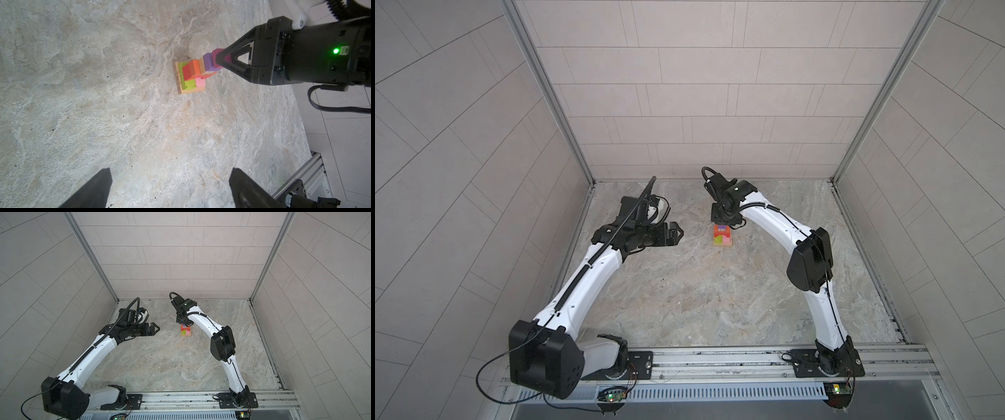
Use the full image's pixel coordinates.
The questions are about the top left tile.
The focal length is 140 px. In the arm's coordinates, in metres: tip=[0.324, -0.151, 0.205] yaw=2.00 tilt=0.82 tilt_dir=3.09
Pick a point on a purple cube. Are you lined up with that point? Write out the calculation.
Purple cube: at (209, 63)
Where the gripper would land if lowered vertically: (123, 148)
Error right in the picture ~ 0.133 m
Error up in the picture ~ 0.148 m
Picture right, in the arm's axes = (cos(yaw), sin(yaw)) = (cos(2.00), sin(2.00)) = (-0.416, 0.909)
Picture up, in the arm's axes = (-sin(yaw), cos(yaw)) = (-0.909, -0.416)
Move = error right * picture right + error up * picture up = 0.133 * (-0.416, 0.909) + 0.148 * (-0.909, -0.416) = (-0.190, 0.059) m
New position = tip + move = (0.324, -0.151) + (-0.190, 0.059) = (0.134, -0.092) m
Distance to move = sqrt((-0.190)**2 + 0.059**2) = 0.199 m
Lined up (within 0.02 m)? 0.199 >= 0.02, so no
